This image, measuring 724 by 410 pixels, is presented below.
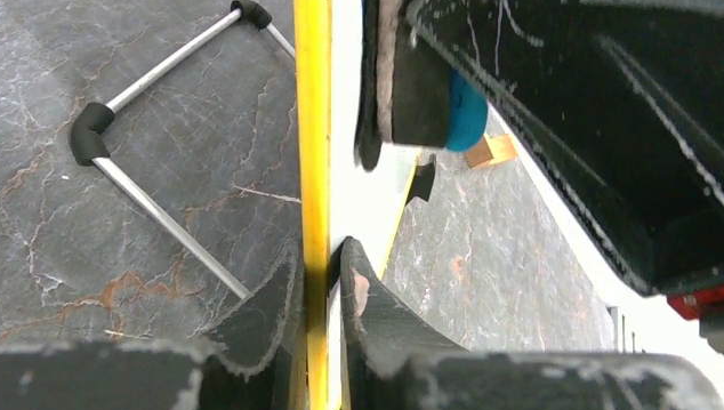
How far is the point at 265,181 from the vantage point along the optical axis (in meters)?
0.250

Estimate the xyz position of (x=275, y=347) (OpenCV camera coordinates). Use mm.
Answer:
(-13, 22, 75)

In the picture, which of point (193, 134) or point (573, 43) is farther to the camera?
point (193, 134)

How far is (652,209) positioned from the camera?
4.29 inches

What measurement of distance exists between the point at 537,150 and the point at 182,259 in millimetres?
147

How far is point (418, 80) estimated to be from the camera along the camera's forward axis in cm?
11.5

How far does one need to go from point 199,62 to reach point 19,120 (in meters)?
0.097

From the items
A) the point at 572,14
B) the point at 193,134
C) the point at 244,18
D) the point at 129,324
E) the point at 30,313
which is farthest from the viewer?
the point at 244,18

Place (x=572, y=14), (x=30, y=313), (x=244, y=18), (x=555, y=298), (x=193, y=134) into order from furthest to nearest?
1. (x=555, y=298)
2. (x=244, y=18)
3. (x=193, y=134)
4. (x=30, y=313)
5. (x=572, y=14)

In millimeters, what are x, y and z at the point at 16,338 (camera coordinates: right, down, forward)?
(-105, 41, 144)

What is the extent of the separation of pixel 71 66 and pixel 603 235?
195 mm

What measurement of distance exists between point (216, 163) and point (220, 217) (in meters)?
0.027

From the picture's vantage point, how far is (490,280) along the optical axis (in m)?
0.409

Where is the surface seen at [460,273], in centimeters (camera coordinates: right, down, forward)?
(7.3, 5.1, 37.4)

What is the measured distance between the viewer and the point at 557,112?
103 mm

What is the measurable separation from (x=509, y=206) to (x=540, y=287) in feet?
0.272

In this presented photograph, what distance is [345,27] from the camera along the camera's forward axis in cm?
9.3

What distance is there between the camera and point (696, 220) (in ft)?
0.344

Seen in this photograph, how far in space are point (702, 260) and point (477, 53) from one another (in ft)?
0.197

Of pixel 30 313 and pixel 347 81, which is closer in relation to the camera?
pixel 347 81

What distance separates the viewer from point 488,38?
0.324 feet

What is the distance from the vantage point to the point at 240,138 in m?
0.246

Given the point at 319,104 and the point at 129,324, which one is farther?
the point at 129,324
